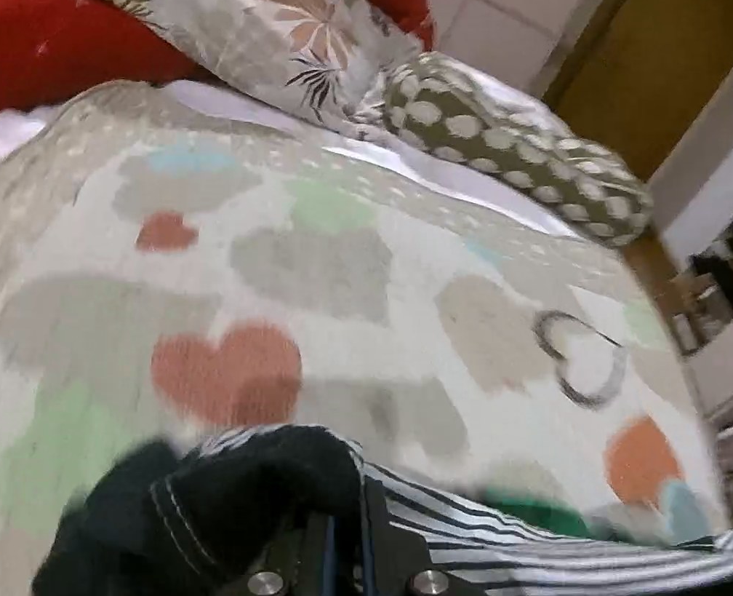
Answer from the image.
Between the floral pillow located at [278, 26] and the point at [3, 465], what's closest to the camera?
point at [3, 465]
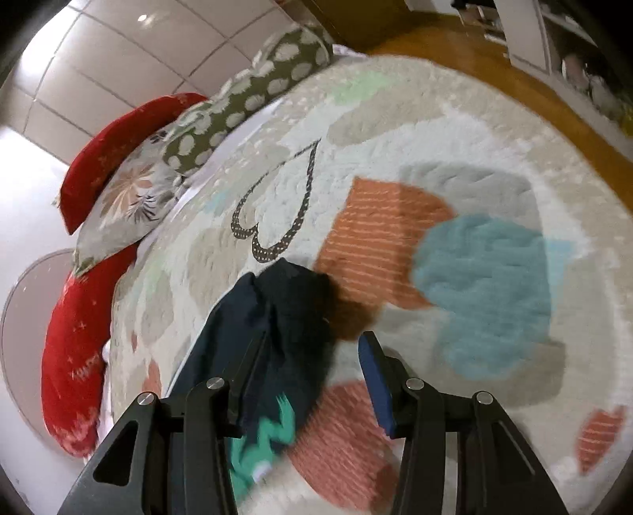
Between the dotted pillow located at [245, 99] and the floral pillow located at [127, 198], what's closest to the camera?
dotted pillow
